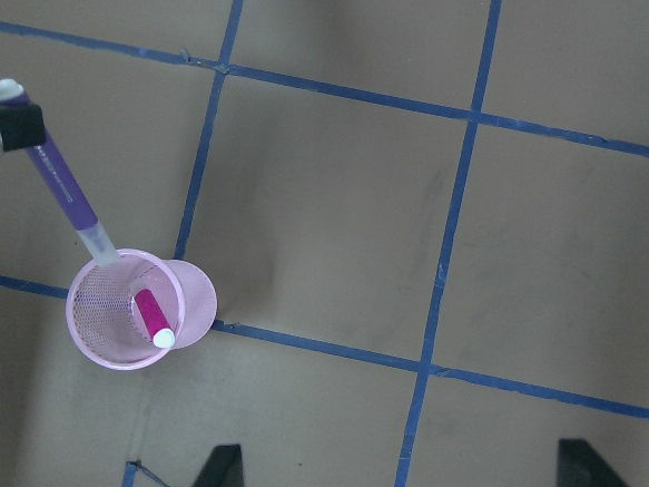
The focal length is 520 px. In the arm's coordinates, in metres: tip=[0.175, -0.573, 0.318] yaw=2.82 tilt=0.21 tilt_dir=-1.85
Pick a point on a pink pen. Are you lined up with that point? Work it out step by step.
Pink pen: pixel (159, 329)
Spot straight below the gripper: (377, 364)
Error right in the image ≈ -0.158 m
Error up in the image ≈ 0.038 m
Image right, in the arm's axes = (cos(yaw), sin(yaw)) = (cos(2.82), sin(2.82)) = (-0.949, 0.316)
Image up, in the arm's axes = (-sin(yaw), cos(yaw)) = (-0.316, -0.949)
Move = error right * image right + error up * image up = -0.158 * (-0.949, 0.316) + 0.038 * (-0.316, -0.949) = (0.138, -0.086) m
Goal = tip + move = (0.175, -0.573) + (0.138, -0.086) = (0.313, -0.659) m
Distance to move = sqrt(0.138^2 + (-0.086)^2) = 0.163 m
Lined up (within 0.02 m)? 0.163 >= 0.02, so no
